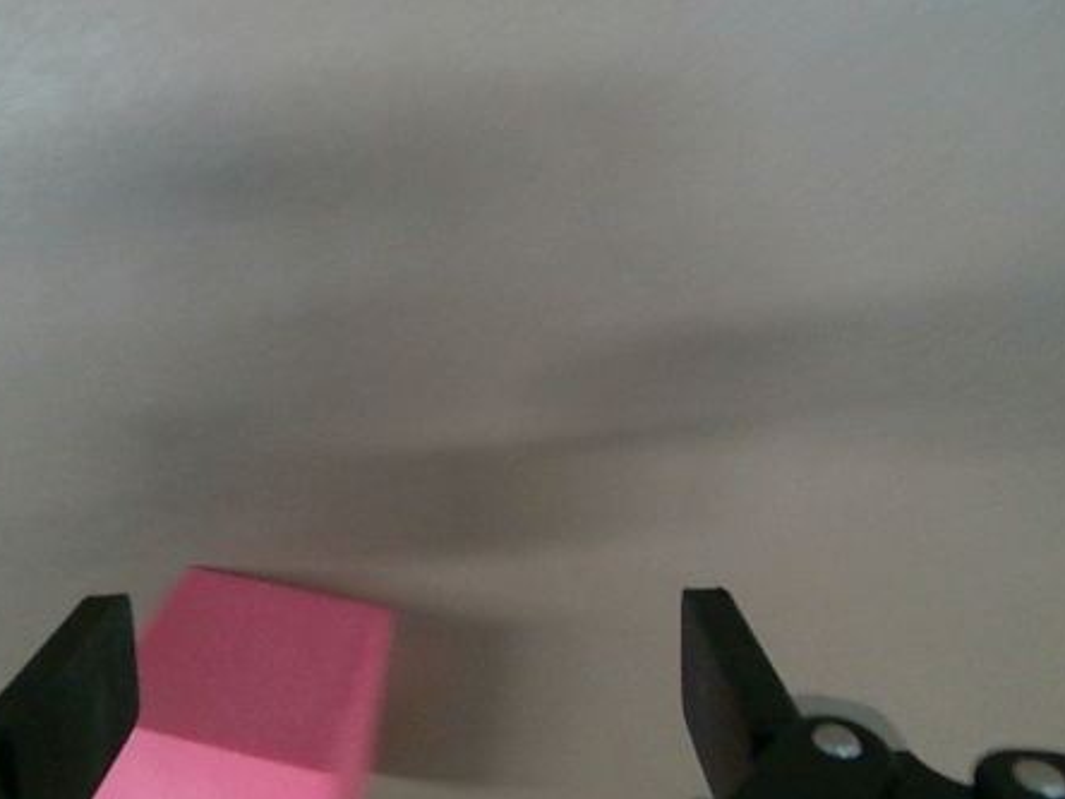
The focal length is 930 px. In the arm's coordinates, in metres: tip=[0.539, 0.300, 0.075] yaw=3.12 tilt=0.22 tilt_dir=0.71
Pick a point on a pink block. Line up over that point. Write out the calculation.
Pink block: at (250, 745)
Going straight down, the gripper lands at: (474, 423)
Gap right in the picture ≈ -0.043 m
Gap up in the picture ≈ -0.056 m
Picture right, in the arm's axes = (cos(yaw), sin(yaw)) = (cos(3.12), sin(3.12)) = (-1.000, 0.022)
Picture up, in the arm's axes = (-sin(yaw), cos(yaw)) = (-0.022, -1.000)
Move = gap right · picture right + gap up · picture up = -0.043 · (-1.000, 0.022) + (-0.056) · (-0.022, -1.000) = (0.044, 0.055) m
New position = tip + move = (0.539, 0.300) + (0.044, 0.055) = (0.583, 0.355) m
Length of the move = √(0.044² + 0.055²) = 0.070 m
Lined up to begin with (within 0.02 m)? 0.070 ≥ 0.02, so no
